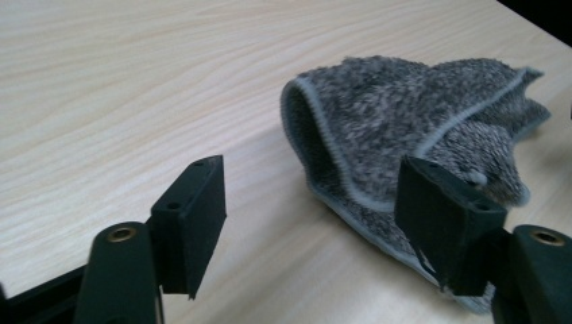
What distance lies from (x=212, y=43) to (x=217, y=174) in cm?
18.6

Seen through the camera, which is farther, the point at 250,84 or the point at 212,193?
the point at 250,84

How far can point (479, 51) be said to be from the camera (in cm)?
33.0

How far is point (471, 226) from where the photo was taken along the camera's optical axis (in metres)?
0.070

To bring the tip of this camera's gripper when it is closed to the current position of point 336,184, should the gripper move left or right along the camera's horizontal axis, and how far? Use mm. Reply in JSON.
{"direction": "right", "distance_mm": 19}

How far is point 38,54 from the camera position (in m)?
0.202

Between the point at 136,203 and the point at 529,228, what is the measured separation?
16.6 centimetres

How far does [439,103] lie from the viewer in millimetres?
170

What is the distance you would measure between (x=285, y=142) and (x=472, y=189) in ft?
0.444

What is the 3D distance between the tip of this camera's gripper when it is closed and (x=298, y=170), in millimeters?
78

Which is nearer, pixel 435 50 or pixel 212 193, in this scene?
pixel 212 193

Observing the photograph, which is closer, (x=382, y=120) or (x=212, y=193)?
(x=212, y=193)

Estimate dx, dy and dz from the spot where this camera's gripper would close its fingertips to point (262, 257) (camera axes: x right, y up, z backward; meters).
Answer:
(-0.022, -0.043, -0.043)

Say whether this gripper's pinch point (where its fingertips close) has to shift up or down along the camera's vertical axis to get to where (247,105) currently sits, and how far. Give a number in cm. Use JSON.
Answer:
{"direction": "up", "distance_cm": 4.8}

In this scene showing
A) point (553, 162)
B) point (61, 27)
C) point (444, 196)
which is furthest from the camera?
point (553, 162)

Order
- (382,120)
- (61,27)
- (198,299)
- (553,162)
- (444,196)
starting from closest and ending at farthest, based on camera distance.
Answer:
(444,196) < (198,299) < (382,120) < (61,27) < (553,162)

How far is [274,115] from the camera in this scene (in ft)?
0.703

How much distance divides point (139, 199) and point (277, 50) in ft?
0.553

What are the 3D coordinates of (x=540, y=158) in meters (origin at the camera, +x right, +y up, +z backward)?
(0.216, 0.003, -0.247)

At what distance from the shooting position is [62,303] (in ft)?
0.202

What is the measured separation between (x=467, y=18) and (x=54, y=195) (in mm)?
463

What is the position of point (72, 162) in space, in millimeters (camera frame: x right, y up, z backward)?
(-121, 0, -164)

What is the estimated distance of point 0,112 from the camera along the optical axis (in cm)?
17.3

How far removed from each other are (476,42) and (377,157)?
11.38 inches

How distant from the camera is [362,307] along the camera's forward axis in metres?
0.153

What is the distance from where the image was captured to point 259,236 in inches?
6.40

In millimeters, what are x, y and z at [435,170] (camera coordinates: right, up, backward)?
(46, -3, -89)
